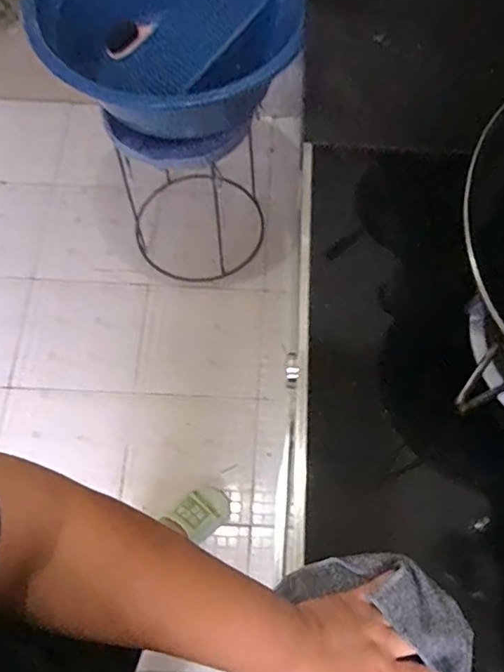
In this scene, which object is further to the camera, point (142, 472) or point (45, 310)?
point (45, 310)

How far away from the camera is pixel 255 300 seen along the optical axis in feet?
4.88

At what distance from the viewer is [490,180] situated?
56.6cm

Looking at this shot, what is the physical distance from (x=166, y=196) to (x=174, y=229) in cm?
10.2

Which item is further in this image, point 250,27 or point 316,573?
point 250,27

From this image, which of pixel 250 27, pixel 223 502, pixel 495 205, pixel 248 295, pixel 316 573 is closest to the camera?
pixel 316 573

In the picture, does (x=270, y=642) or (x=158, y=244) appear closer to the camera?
(x=270, y=642)

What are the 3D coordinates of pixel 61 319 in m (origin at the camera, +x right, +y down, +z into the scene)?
(-0.496, -0.037, 1.507)

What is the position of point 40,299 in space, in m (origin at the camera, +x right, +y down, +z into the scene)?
(-0.556, -0.091, 1.528)

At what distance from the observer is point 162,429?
54.42 inches

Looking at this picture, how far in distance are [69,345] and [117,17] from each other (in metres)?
0.75

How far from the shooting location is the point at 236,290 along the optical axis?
1511 millimetres

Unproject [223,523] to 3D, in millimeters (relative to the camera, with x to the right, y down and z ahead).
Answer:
(-64, 429, 1248)

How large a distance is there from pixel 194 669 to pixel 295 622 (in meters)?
0.87

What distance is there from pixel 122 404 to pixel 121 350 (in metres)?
0.14

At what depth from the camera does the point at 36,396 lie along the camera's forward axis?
1419 mm

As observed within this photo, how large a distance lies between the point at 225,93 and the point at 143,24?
264 mm

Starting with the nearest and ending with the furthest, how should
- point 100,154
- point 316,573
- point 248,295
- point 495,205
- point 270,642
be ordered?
point 270,642
point 316,573
point 495,205
point 248,295
point 100,154

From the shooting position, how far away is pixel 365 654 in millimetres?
388

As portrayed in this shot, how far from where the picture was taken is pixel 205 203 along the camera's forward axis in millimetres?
1580

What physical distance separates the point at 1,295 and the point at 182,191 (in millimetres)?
558

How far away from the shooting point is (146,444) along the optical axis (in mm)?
1372

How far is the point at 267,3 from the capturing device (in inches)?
42.78
